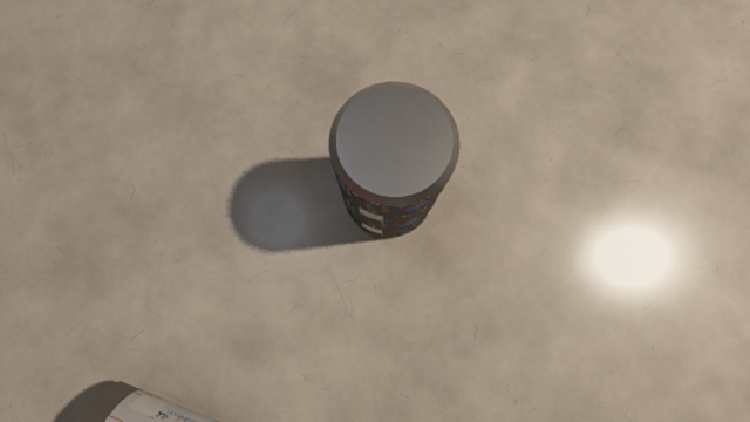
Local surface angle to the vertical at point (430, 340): 90°
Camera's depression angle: 79°
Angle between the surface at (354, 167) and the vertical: 90°
